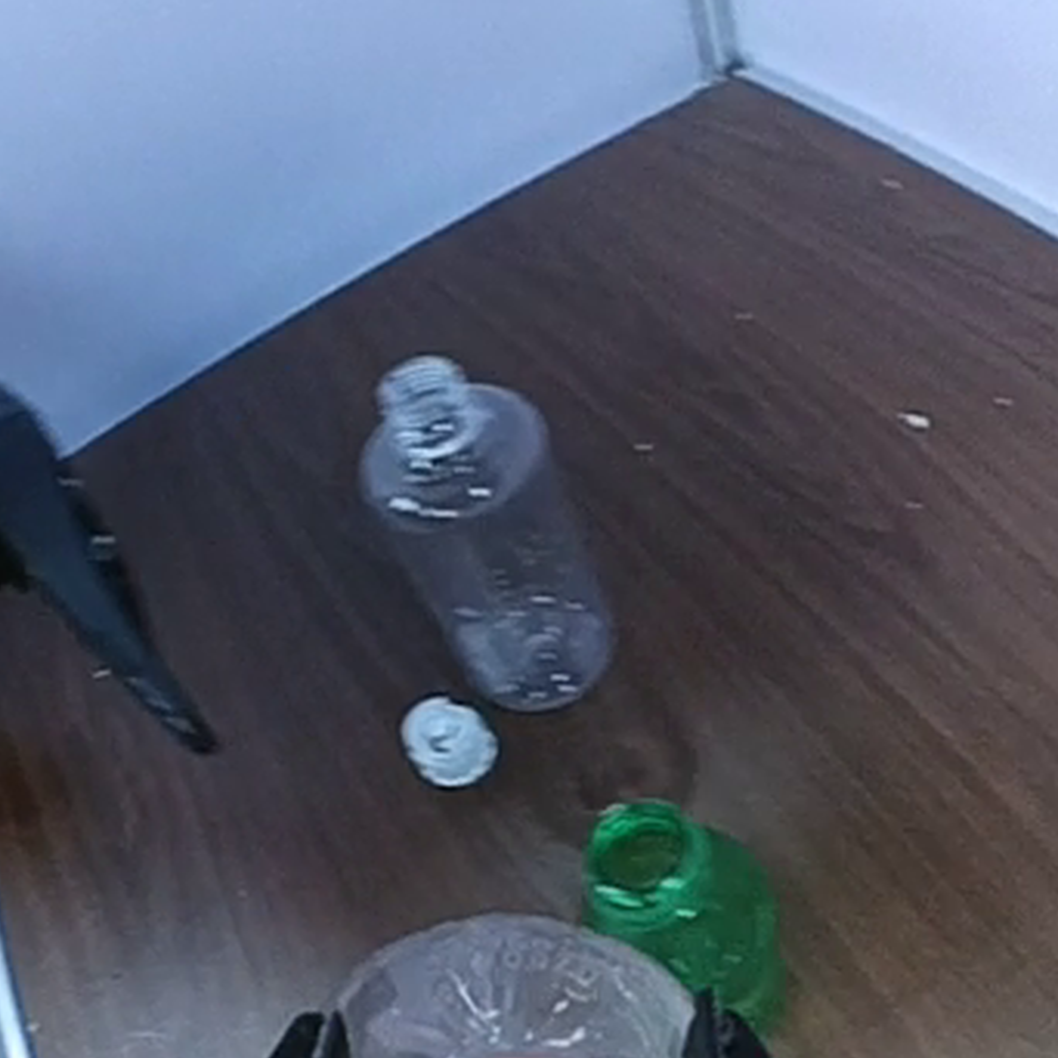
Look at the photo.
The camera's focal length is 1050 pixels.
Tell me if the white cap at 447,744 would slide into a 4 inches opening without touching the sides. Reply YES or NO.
YES
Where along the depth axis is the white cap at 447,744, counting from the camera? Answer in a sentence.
The camera sees the white cap at 447,744 at a depth of 17.2 inches.
